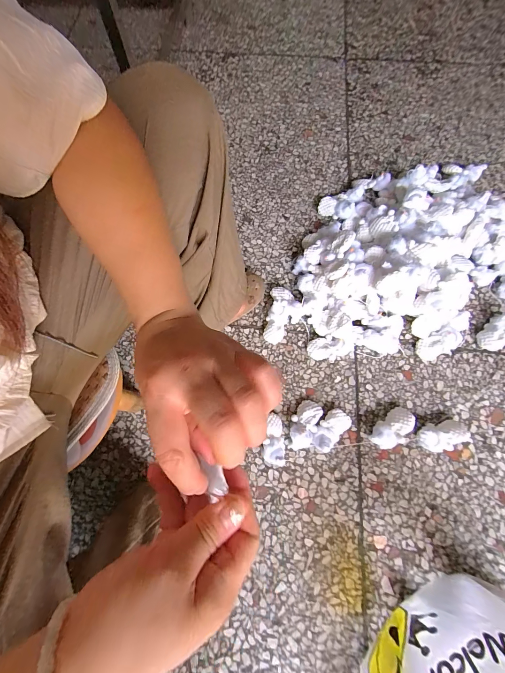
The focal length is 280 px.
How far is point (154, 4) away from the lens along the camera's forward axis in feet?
2.87

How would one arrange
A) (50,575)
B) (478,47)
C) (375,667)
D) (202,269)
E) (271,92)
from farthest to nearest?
(478,47) → (271,92) → (375,667) → (202,269) → (50,575)

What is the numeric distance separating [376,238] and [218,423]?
0.65 meters

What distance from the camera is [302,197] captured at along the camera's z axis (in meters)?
0.72

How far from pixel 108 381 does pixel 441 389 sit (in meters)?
0.63

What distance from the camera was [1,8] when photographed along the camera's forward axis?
12.6cm

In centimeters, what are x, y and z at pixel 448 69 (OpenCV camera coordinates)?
(65.3, -90.4, 91.9)

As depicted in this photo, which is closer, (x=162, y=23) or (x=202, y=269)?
(x=202, y=269)

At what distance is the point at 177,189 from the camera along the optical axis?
0.28 metres

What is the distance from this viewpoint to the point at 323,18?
0.93m

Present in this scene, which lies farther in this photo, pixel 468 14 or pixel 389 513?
pixel 468 14

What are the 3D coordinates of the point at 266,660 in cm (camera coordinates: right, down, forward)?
(1.7, 50.1, 49.4)

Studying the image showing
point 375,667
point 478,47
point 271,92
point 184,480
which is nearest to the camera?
point 184,480

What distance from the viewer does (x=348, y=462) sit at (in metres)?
0.57

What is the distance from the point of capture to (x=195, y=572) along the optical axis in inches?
6.25

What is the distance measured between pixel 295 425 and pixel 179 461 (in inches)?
16.79

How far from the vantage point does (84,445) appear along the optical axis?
0.41m

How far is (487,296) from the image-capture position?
0.68m

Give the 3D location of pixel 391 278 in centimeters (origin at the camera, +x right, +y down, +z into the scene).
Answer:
(25.4, -11.4, 53.9)

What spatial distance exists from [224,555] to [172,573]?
3.5cm

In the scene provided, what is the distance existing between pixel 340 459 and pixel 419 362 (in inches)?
10.20

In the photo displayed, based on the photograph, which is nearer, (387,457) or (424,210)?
(387,457)

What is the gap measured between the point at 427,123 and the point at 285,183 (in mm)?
490
